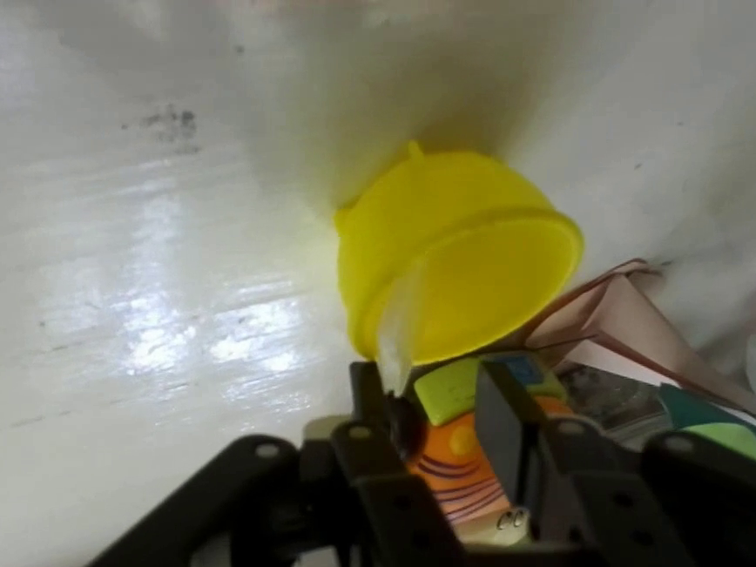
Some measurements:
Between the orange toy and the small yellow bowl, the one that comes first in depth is the small yellow bowl.
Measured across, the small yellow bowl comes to 0.05m.
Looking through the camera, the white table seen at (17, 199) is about 0.13m away.
